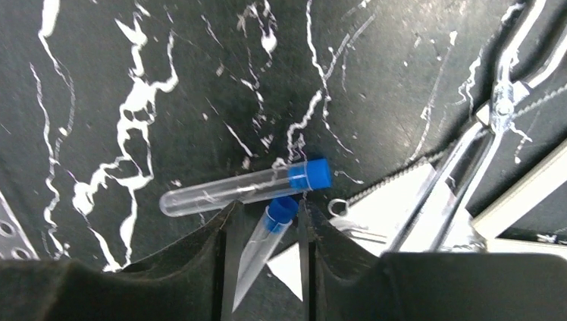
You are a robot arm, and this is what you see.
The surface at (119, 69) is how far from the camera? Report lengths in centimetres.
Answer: ~14.4 centimetres
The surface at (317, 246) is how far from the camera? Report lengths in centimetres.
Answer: ~9.4 centimetres
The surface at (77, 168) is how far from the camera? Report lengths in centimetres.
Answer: ~16.9 centimetres
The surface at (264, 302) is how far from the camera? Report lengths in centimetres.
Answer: ~18.9 centimetres
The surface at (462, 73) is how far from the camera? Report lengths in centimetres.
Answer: ~12.5 centimetres
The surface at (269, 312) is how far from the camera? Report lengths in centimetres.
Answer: ~19.2 centimetres
